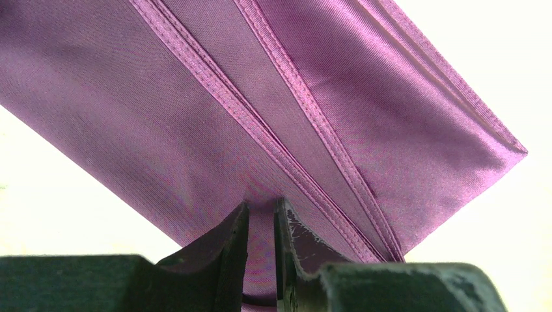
<question>Under 30 millimetres from my fingertips to the cloth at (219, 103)? Answer yes or no.</question>
<answer>No.</answer>
